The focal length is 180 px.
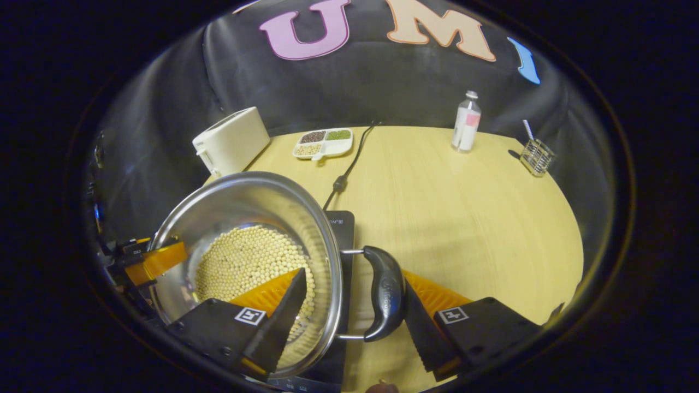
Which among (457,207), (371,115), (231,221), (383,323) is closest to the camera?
(383,323)

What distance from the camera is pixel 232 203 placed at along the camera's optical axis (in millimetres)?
196

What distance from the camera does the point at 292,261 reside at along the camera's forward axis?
18.0 centimetres

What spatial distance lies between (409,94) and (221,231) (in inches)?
23.63

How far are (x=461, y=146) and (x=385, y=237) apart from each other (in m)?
0.34

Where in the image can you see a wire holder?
[535,155]

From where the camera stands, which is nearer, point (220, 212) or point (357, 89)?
point (220, 212)

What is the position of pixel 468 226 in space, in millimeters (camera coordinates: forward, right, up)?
(242, 195, -47)

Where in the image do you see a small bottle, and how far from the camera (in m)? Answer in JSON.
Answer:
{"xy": [466, 123], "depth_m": 0.314}

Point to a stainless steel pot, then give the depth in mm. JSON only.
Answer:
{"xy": [246, 196], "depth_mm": 190}

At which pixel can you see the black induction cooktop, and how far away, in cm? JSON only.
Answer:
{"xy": [341, 229], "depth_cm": 20.5}

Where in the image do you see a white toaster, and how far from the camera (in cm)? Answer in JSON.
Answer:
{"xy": [232, 139], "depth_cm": 32.7}

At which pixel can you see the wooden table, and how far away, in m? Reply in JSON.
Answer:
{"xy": [464, 218], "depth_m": 0.254}

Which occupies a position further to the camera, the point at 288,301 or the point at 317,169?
the point at 317,169

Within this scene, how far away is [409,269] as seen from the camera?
0.696ft

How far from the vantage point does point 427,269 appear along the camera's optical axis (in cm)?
20.6

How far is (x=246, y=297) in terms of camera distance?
0.09 m

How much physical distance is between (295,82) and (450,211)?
57.5 cm

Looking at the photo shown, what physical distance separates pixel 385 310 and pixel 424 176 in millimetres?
309

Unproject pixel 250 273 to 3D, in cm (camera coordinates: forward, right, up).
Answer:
(17.4, -12.5, -10.1)

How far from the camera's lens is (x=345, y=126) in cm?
55.0

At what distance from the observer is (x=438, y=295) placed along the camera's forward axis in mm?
91

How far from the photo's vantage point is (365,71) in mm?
374
